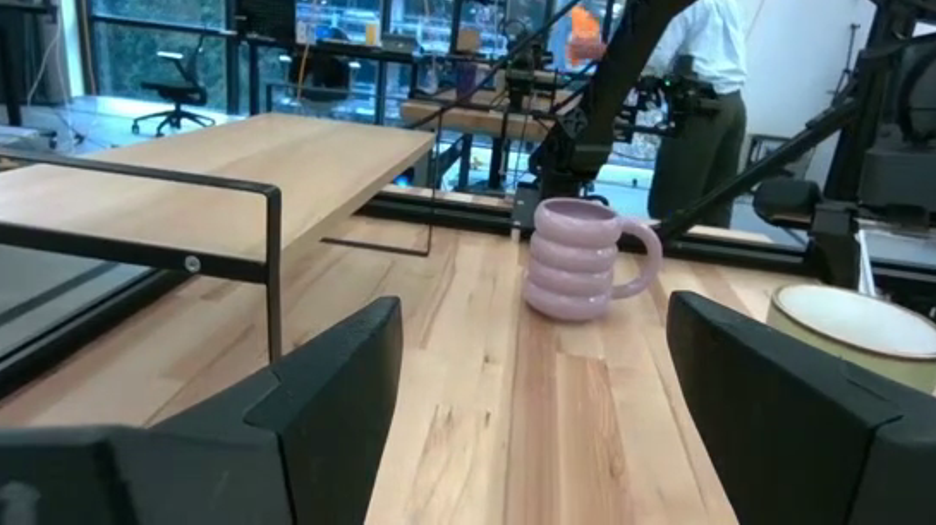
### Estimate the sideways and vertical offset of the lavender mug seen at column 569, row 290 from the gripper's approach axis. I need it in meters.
right 0.073, down 0.189

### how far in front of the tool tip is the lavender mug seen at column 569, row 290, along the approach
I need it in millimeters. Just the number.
384

